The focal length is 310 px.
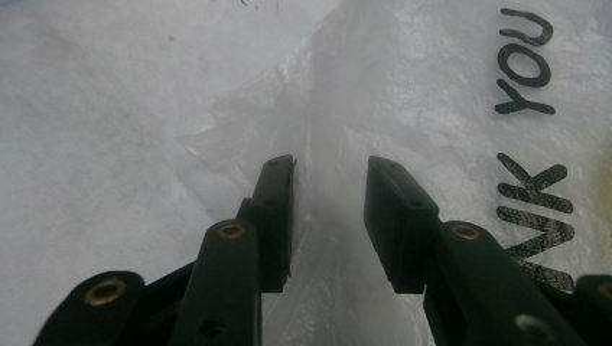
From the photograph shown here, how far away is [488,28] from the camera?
6.52 inches

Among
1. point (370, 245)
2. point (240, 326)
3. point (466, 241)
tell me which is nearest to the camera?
point (240, 326)

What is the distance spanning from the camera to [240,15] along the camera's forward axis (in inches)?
6.60

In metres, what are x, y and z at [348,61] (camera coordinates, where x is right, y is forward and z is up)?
(0.021, 0.154, 0.055)

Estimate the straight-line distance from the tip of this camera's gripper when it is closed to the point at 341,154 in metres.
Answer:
0.014

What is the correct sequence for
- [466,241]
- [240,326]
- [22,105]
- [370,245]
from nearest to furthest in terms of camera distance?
[240,326] < [466,241] < [370,245] < [22,105]

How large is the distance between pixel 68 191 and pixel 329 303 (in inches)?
4.23

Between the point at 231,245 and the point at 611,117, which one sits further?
the point at 611,117

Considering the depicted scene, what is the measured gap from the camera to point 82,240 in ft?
0.368

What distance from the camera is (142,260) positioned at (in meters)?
0.110

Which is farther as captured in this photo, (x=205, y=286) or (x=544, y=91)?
(x=544, y=91)

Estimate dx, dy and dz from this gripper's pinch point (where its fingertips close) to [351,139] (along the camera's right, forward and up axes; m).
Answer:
(0.009, 0.007, 0.019)

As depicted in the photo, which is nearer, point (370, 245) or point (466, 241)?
point (466, 241)

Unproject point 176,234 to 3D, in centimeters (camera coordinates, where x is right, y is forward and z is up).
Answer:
(-4.7, 11.4, -2.2)

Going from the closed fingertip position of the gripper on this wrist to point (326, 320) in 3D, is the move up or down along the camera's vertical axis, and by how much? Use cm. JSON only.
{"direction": "down", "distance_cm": 4.3}

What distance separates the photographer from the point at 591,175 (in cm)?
13.0

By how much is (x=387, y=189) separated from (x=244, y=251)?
4.0cm

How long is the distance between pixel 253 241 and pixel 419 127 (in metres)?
0.100

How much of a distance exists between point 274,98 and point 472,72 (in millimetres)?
98

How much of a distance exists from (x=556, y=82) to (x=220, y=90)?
0.530 feet

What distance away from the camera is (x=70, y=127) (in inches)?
5.22

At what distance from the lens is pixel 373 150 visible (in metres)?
0.117

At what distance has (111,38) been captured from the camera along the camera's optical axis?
156 mm

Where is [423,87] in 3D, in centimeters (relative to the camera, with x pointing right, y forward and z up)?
(5.6, 14.8, 4.1)

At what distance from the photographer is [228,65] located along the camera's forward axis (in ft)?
0.496

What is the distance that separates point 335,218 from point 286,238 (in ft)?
0.101

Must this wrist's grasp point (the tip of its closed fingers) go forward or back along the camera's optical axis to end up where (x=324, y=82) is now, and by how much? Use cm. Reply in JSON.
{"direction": "forward", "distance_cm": 2.8}
